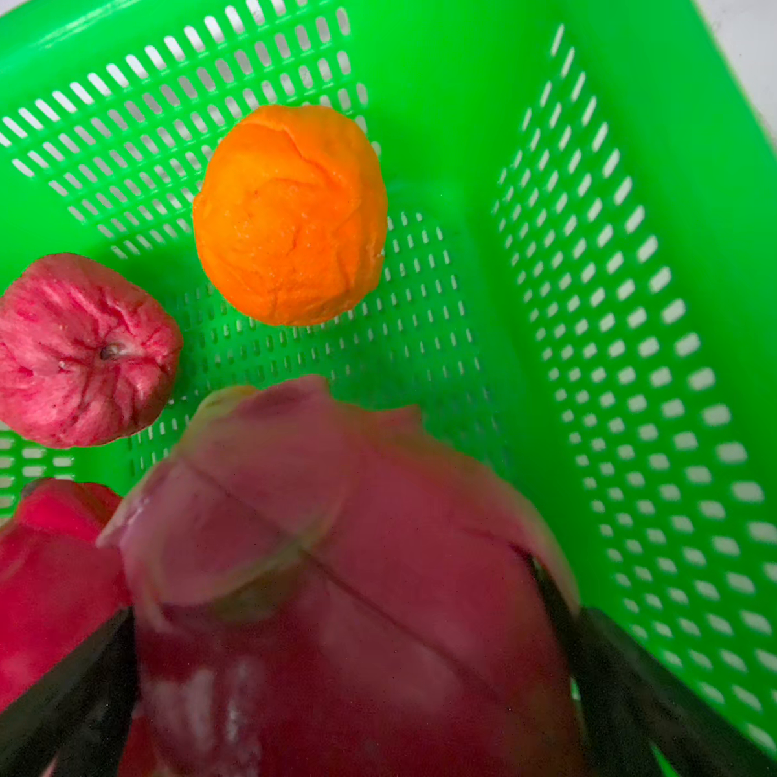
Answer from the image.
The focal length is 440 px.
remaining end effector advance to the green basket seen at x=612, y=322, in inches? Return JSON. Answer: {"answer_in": 2.0}
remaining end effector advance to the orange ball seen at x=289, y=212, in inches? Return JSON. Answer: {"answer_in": 3.1}
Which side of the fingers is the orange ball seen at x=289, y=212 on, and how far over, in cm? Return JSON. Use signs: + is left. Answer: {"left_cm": 2.2}
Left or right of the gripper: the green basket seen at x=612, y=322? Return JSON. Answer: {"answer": "right"}
